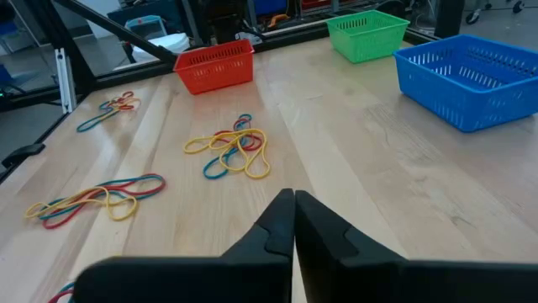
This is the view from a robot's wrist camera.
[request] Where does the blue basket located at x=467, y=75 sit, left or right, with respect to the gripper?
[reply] right
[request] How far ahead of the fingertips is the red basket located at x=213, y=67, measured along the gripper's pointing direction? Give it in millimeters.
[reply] 422 mm
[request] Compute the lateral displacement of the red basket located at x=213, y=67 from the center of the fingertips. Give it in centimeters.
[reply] left by 11.5 cm
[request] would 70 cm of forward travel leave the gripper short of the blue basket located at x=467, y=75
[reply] no
